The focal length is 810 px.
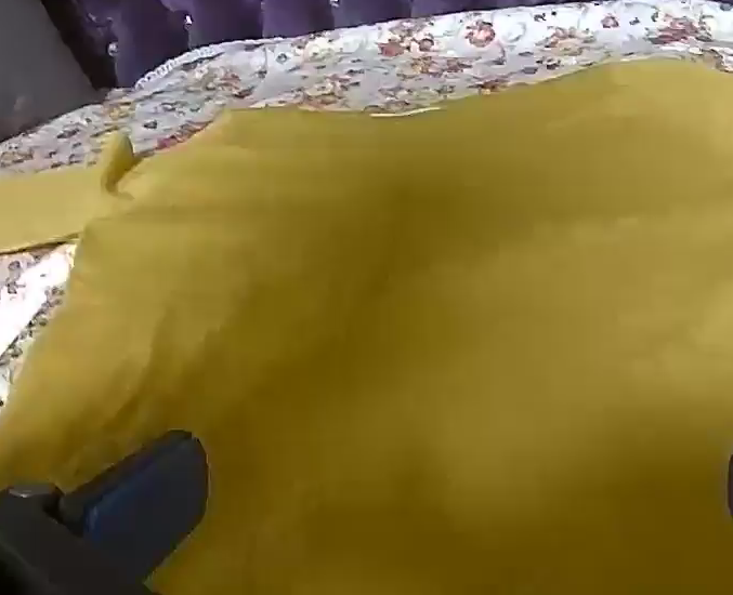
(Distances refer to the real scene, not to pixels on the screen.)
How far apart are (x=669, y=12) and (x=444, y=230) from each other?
1.115ft

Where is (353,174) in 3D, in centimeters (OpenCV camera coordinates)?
(-0.9, -7.6, 49.5)

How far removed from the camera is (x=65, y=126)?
76.3 centimetres

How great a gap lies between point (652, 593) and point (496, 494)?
6.4 cm

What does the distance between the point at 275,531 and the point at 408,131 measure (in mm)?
335

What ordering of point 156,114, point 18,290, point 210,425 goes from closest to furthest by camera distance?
point 210,425 → point 18,290 → point 156,114

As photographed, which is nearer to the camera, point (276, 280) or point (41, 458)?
point (41, 458)

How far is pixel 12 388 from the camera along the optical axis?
0.39 metres

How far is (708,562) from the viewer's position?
203mm

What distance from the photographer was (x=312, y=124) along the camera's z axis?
0.58 meters

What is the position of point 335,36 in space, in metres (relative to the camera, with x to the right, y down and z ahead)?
(-0.033, -0.246, 0.737)

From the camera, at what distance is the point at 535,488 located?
24.7 cm

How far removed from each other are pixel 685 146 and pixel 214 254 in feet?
0.90

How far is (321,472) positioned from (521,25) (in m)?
0.50

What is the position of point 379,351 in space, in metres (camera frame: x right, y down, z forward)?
(0.005, 0.022, 0.340)

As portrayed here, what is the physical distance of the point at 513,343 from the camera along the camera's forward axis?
0.32 m

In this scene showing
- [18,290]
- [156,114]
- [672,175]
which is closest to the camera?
[672,175]

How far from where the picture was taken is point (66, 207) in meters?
0.57

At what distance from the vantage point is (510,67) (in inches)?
24.33

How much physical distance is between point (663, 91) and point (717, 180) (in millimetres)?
129

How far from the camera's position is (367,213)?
451 millimetres

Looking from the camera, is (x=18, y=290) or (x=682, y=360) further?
(x=18, y=290)
